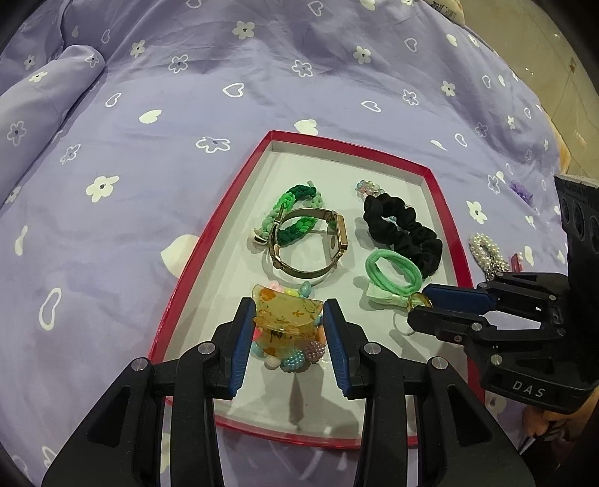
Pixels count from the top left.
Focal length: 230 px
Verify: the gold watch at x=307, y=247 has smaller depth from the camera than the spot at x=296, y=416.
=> no
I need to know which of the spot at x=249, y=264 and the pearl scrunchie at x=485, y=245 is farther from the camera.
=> the pearl scrunchie at x=485, y=245
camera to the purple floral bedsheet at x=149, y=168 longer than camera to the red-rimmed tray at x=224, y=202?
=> yes
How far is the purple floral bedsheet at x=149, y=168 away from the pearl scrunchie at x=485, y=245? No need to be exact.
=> about 408 mm
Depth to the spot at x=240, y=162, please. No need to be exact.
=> about 236 mm
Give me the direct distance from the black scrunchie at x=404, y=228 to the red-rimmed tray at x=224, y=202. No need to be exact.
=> about 161 mm
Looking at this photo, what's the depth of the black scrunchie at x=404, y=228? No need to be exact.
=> about 195 mm
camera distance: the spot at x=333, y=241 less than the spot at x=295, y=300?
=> no
